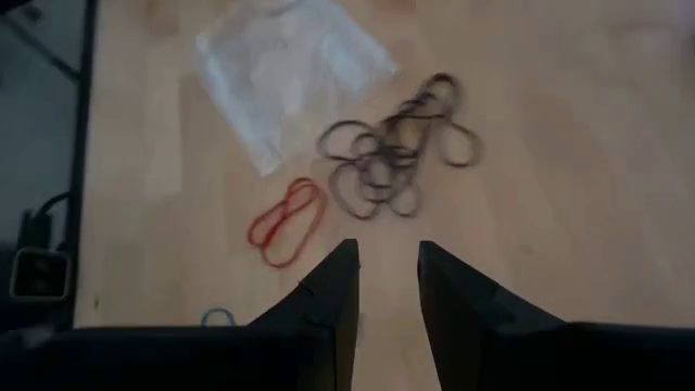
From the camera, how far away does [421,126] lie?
29.1cm

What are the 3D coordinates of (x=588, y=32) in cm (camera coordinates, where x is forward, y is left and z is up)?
(28.2, -19.1, 13.3)

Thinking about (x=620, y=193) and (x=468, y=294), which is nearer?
(x=468, y=294)

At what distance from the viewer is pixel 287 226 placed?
294 millimetres

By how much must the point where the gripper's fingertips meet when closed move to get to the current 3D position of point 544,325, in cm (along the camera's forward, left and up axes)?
(-5.1, -2.1, -0.3)

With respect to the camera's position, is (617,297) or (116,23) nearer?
(617,297)

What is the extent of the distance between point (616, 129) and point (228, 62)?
35.1 centimetres

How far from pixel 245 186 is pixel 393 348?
183 millimetres

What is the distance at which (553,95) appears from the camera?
0.27 metres

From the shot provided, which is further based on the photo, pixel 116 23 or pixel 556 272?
pixel 116 23

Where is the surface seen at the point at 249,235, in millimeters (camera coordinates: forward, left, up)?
(299, 86, -32)

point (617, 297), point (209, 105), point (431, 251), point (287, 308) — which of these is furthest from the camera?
point (209, 105)

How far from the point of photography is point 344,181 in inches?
11.56

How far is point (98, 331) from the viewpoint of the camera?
36 millimetres

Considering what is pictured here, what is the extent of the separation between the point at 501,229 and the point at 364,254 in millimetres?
102

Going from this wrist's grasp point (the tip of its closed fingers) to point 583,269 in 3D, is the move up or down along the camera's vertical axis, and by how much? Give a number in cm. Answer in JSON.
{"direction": "down", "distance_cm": 3.0}

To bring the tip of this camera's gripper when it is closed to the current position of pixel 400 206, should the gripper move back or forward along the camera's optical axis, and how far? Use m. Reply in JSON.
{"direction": "forward", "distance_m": 0.167}

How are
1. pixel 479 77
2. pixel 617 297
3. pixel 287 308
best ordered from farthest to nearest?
pixel 479 77 → pixel 617 297 → pixel 287 308

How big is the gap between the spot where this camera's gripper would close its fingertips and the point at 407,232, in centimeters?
16.3

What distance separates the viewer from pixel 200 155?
13.34 inches

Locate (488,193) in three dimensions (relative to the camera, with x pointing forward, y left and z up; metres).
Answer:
(0.262, -0.102, 0.003)

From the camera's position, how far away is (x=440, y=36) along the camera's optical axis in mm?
313

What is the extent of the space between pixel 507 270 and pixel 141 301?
0.989 feet

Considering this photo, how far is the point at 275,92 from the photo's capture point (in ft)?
1.11

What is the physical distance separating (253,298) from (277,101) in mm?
180

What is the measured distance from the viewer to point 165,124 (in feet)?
1.19

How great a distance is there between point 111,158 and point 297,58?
0.22m
